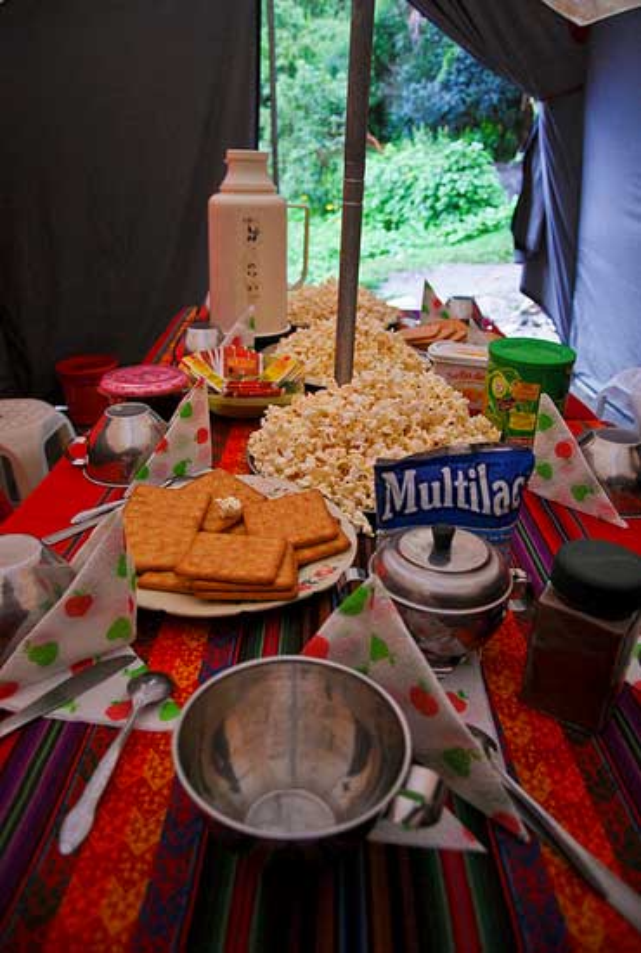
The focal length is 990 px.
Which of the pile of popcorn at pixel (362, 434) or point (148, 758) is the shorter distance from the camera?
Point (148, 758)
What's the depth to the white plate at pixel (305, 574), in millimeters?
~785 millimeters
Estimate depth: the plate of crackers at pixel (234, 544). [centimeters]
~78 centimeters
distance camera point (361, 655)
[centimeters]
~66 centimeters
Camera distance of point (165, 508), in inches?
~33 inches
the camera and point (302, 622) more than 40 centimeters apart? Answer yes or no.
Yes
